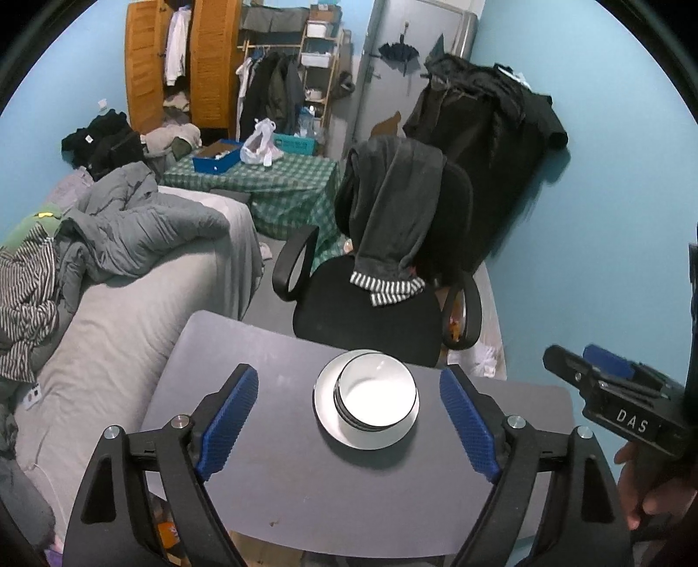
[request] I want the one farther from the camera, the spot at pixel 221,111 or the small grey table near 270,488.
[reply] the spot at pixel 221,111
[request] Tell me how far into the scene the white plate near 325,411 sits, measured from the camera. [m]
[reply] 0.379m
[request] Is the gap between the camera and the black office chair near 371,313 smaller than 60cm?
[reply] no
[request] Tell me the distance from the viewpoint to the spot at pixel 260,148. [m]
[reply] 1.468m
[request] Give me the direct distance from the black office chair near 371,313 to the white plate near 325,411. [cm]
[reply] 48.6cm
